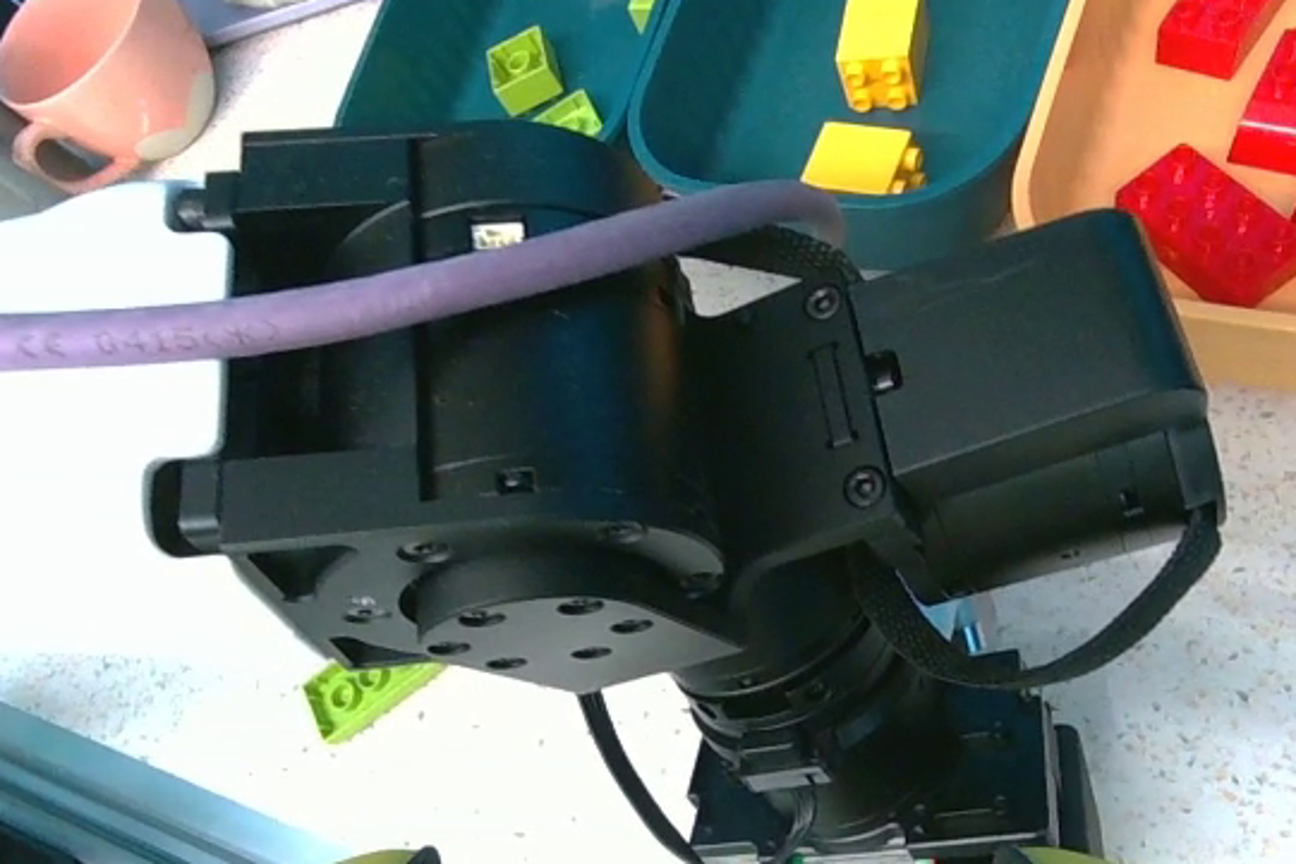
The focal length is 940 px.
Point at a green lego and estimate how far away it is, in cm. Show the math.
Position in the image: (521, 65)
Endpoints: (491, 88), (553, 57)
Size in pixels = √((553 − 491)² + (88 − 57)²) = 69 px
True size ≈ 3.7 cm
Depth = focal length × true size / size in pixels = 940 × 3.7 / 69 = 50.4 cm
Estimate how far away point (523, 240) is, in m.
0.128
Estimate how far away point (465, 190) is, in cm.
13.0
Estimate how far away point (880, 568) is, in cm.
17.6
